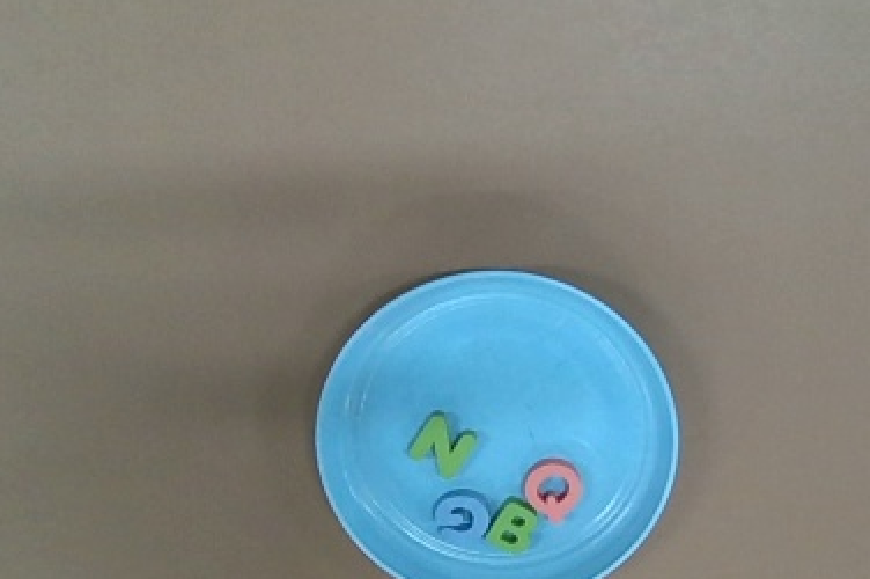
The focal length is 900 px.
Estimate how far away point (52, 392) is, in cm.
50.5
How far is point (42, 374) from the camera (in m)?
0.501
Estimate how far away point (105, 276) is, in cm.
48.5
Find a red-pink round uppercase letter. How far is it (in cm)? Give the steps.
Position in the image: (554, 503)
Opposite edges: (532, 469), (576, 507)
Span in pixels = sqrt((576 - 532)^2 + (507 - 469)^2) = 58 px
Actual span ≈ 3.4 cm
Depth = focal length * actual span / span in pixels = 900 * 3.4 / 58 = 52.8 cm
